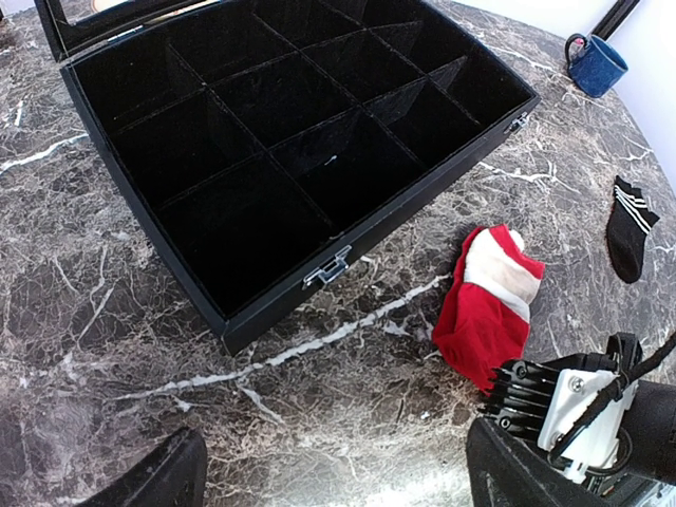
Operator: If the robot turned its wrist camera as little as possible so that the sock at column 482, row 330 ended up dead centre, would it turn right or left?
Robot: right
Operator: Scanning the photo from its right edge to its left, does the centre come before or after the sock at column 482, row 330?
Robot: after
